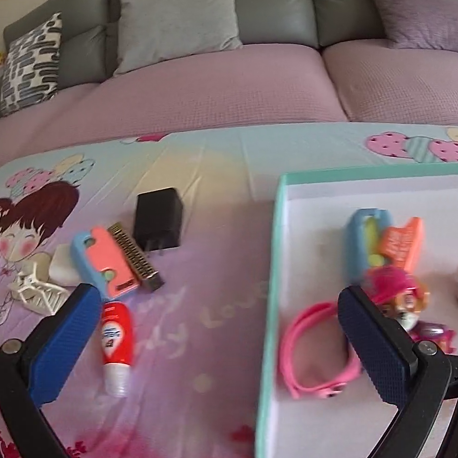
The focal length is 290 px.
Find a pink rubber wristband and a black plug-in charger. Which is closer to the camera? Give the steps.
Pink rubber wristband: pixel (321, 312), depth ≈ 16.2 cm
Black plug-in charger: pixel (158, 217), depth ≈ 25.2 cm
Depths: 16.2 < 25.2
Closer: pink rubber wristband
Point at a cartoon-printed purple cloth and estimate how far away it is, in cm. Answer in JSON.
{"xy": [184, 420], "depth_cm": 14.3}
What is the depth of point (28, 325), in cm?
21.7
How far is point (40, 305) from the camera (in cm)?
21.7
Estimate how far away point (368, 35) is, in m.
0.671
